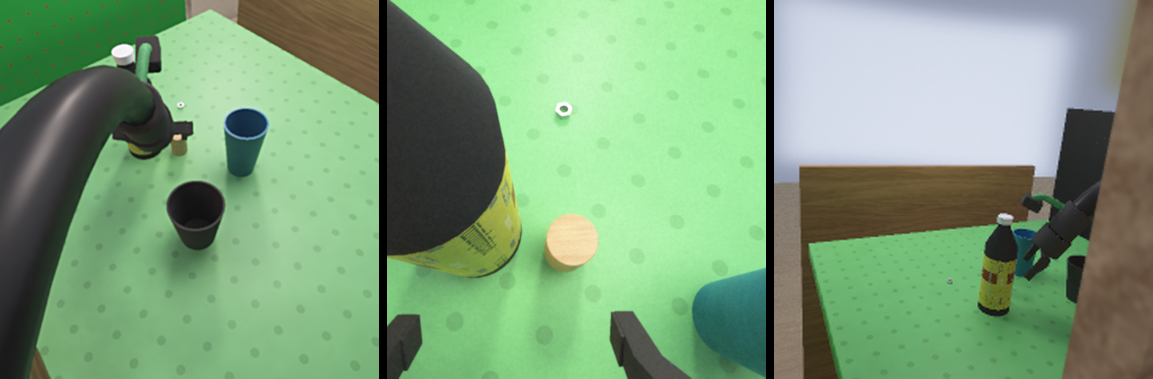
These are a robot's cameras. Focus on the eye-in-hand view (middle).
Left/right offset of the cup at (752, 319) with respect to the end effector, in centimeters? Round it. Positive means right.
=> 11
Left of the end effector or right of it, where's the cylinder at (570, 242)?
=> right
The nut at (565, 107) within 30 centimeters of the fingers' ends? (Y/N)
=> Y
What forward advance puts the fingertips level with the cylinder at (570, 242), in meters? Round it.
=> 0.05
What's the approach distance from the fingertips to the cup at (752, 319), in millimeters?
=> 13
